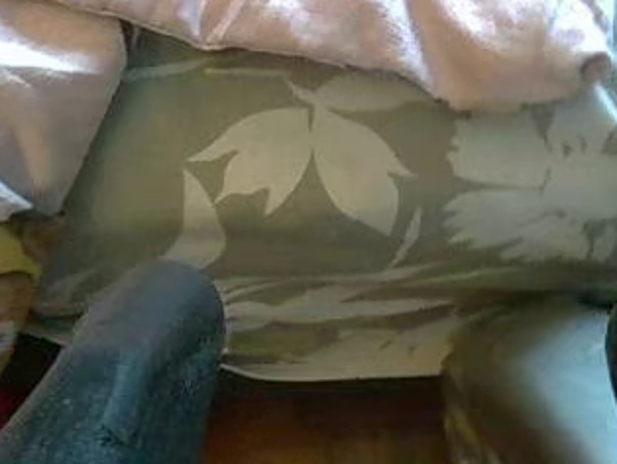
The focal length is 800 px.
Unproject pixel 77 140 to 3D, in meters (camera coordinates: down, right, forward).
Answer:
(-0.029, -0.075, 0.265)

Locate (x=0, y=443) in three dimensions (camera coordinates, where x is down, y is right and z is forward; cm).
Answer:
(1.7, -2.4, 6.3)

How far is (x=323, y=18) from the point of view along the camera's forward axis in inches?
9.72

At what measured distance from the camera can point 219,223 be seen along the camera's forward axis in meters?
0.294

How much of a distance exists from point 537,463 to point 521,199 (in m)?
0.099

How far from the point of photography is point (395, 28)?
24.4cm

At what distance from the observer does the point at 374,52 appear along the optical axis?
246 millimetres

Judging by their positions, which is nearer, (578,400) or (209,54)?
(578,400)

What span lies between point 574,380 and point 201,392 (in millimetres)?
184

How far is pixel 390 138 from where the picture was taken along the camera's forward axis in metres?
0.274

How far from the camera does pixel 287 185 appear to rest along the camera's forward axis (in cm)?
28.5

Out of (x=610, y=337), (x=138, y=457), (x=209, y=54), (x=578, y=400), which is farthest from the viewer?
(x=209, y=54)

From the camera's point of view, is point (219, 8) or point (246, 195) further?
point (246, 195)

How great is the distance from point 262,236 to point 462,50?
0.103 m

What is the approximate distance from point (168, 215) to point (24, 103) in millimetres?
65

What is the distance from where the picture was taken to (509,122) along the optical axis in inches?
10.49

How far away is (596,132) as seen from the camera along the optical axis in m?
0.266

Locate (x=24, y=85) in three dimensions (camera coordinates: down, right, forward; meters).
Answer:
(-0.044, -0.086, 0.248)

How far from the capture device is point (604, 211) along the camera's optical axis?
0.941 ft

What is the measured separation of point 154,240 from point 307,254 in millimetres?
58

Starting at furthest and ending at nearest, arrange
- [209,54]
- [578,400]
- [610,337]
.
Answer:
[209,54], [578,400], [610,337]

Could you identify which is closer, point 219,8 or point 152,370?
point 152,370
